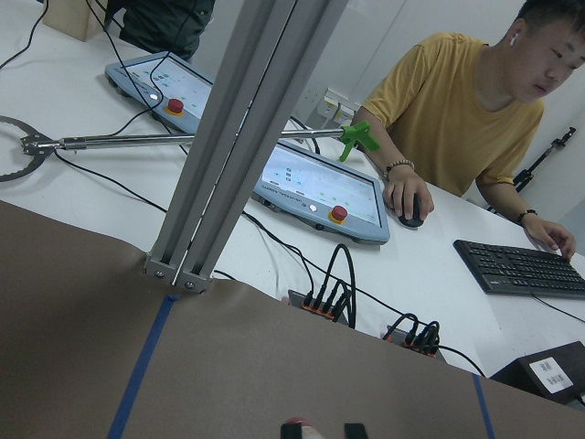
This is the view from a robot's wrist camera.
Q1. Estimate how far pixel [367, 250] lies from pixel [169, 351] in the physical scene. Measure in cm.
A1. About 51.3 cm.

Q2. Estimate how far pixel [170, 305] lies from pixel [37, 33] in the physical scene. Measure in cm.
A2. About 77.0 cm.

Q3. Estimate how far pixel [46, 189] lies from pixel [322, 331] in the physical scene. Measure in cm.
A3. About 43.2 cm.

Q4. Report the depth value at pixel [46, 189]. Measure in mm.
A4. Pixel [46, 189] sits about 596 mm away.

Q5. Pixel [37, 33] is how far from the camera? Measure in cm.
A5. About 87.3 cm.

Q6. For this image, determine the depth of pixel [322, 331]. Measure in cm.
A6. That's 48.5 cm.

